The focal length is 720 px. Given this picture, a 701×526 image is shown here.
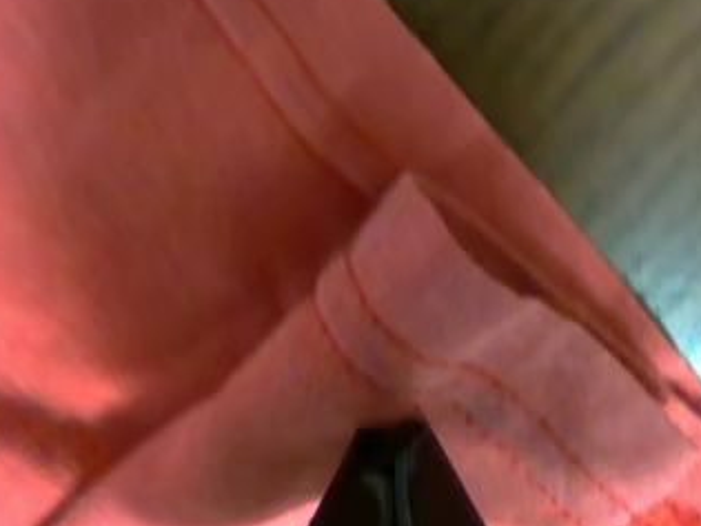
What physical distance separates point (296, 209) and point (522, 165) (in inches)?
1.22

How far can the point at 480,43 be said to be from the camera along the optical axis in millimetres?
90

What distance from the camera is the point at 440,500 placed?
0.239 feet

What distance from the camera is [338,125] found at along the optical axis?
9.5cm

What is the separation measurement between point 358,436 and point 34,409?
0.175ft

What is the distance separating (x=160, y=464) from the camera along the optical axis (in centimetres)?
11.1

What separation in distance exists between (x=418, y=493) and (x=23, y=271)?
0.067 m

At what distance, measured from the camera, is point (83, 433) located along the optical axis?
11.4 cm

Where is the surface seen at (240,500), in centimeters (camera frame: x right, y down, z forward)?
(-1.6, 3.5, 10.9)

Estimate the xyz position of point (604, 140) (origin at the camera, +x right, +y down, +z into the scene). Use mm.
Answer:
(33, -16, 92)

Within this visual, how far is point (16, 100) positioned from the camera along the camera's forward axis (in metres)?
0.099

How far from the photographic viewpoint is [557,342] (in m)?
0.097

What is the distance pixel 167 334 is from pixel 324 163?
0.035 meters

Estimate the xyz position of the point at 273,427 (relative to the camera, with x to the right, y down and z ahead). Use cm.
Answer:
(-1.1, 2.3, 10.4)

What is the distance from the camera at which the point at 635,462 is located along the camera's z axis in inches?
3.99

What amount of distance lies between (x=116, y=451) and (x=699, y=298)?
0.291 feet

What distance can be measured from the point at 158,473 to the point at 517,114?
7.4 cm

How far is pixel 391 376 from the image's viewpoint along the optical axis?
100 millimetres
